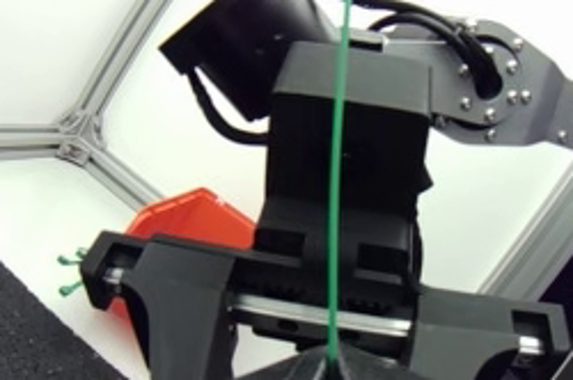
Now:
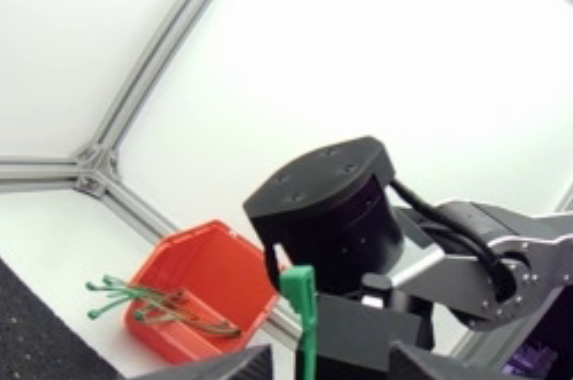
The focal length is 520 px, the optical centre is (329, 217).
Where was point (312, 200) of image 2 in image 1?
moved
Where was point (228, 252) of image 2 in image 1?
[214, 222]
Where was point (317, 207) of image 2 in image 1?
moved
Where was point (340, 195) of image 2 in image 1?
moved
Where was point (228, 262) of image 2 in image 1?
[214, 231]
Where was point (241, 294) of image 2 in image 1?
hidden
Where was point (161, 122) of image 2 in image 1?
[147, 86]
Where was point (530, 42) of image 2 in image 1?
[535, 5]
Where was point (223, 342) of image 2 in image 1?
hidden
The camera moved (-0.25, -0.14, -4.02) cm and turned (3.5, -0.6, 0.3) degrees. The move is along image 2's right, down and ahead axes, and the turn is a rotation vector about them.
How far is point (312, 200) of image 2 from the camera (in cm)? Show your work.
Match in image 1: it moved, so can't triangulate
Depth ≈ 22.1 cm
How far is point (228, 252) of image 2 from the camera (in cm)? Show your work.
Match in image 1: (214, 222)
Lens distortion: small
Without the rotation = (214, 222) rotated by (-3.5, 0.6, -0.3) degrees = (220, 254)
Disparity in x = 220 - 228 = -8 px, too small to triangulate
Depth ≈ 73.6 cm
